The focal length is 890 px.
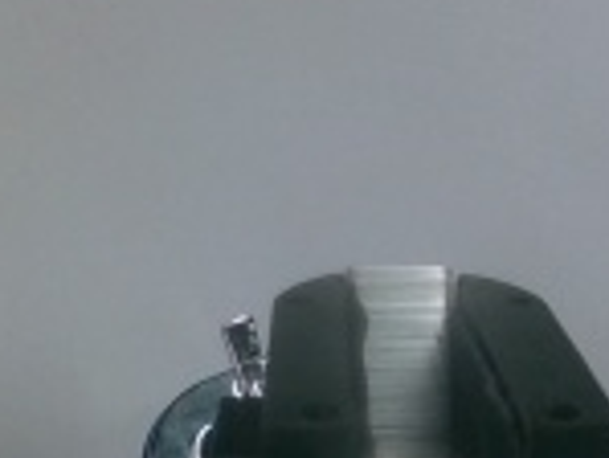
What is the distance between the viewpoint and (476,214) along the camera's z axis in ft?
0.65

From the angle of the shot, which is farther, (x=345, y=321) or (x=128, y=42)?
(x=128, y=42)

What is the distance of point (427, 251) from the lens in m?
0.19

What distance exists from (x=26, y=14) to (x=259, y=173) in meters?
0.08

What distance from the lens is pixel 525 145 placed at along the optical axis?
207mm

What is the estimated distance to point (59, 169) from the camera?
8.27 inches

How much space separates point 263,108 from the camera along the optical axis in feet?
0.71

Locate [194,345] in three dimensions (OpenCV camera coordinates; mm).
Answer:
(-23, 24, 182)

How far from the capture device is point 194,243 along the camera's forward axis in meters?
0.20

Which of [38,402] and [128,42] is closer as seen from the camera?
[38,402]

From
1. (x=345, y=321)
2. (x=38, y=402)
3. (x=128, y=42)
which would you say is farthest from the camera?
(x=128, y=42)

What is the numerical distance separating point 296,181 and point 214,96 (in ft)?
0.11

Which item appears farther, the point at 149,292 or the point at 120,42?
the point at 120,42

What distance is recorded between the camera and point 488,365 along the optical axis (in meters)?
0.09

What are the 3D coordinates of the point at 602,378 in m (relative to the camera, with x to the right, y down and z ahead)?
(0.059, 0.030, 0.173)

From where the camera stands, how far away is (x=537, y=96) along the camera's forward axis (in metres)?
0.21

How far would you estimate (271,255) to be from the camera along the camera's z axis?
0.19m

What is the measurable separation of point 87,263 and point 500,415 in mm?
134

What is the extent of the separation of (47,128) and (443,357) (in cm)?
14.8

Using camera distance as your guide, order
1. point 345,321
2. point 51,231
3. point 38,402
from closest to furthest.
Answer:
point 345,321 < point 38,402 < point 51,231

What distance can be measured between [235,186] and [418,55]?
59 mm

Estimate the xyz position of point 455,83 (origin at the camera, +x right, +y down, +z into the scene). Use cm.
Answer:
(3.7, -3.5, 21.8)

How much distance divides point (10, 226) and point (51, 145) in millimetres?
24
